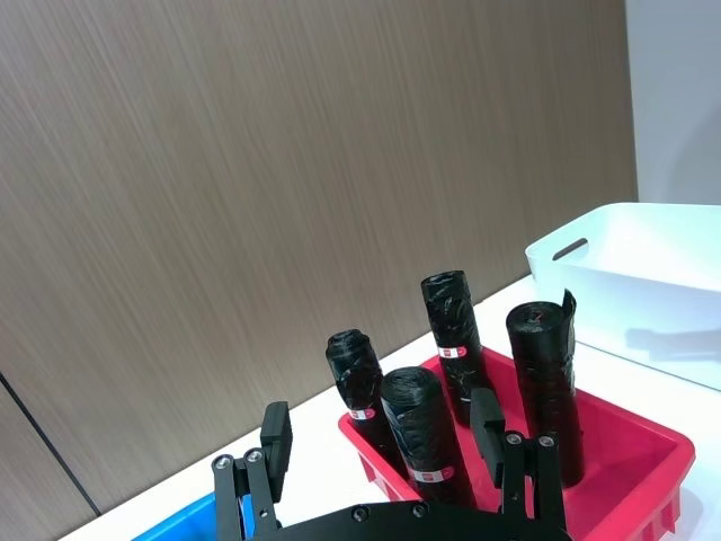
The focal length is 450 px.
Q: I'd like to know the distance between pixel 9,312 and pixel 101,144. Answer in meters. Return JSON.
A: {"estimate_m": 0.193}
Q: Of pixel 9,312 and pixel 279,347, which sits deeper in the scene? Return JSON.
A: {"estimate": "pixel 279,347"}
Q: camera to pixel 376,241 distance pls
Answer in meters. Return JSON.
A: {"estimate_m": 0.616}
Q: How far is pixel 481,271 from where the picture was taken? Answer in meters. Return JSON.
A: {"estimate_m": 0.713}
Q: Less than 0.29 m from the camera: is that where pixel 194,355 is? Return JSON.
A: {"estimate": false}
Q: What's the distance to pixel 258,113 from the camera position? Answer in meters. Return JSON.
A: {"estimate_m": 0.516}
